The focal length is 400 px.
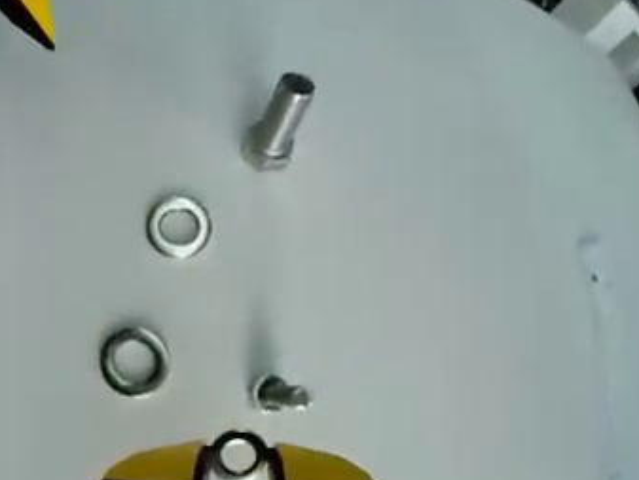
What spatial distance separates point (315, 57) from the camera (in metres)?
0.302

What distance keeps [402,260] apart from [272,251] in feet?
0.291

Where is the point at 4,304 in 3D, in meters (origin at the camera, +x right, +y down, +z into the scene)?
(-0.163, 0.032, 0.163)

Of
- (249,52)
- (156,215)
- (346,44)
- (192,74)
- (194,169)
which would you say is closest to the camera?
(156,215)

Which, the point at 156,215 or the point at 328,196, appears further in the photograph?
the point at 328,196

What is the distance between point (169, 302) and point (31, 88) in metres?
0.181

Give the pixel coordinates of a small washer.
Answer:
(241, 458)

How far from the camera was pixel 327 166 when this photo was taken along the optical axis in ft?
0.870

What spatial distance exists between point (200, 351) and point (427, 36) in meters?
0.375

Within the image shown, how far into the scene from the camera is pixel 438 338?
0.830 feet

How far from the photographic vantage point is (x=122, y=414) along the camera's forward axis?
169 millimetres

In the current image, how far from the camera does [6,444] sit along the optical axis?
0.138 metres

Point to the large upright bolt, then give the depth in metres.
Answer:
(275, 120), 0.210 metres

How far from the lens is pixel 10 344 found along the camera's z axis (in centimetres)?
15.7

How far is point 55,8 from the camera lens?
23.9 cm

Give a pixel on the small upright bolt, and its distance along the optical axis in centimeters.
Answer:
(279, 395), 17.2 centimeters

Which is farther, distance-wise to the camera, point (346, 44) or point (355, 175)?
point (346, 44)

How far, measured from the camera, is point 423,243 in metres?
0.274

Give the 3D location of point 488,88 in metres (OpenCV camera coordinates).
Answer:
(0.188, -0.161, 0.386)

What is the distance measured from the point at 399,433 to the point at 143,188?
0.689 ft
